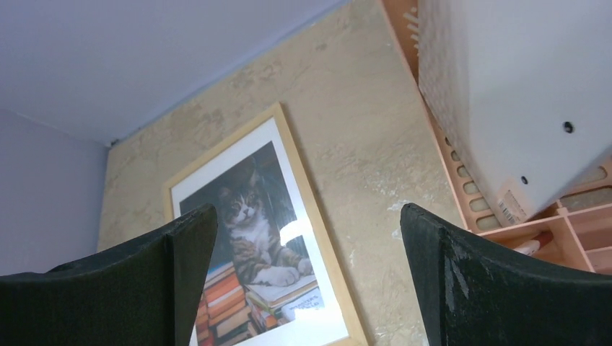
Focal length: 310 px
> Where is the spot at (519, 101) left-right relative to the gripper fingers, and how far (cm)? Digits only. Positive means right.
15.4
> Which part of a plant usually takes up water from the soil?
The roots
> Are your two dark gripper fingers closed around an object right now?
No, the fingers are apart with nothing held between them.
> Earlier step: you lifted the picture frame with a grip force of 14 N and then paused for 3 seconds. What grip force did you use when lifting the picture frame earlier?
14 N
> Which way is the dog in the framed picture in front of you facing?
The animal in the framed picture is a cat, not a dog.
> How far should I advance the hand so its fingertips are level with the spot at (519, 101) (cm)? Digits only.
10.4
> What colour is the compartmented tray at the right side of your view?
Pinkish orange
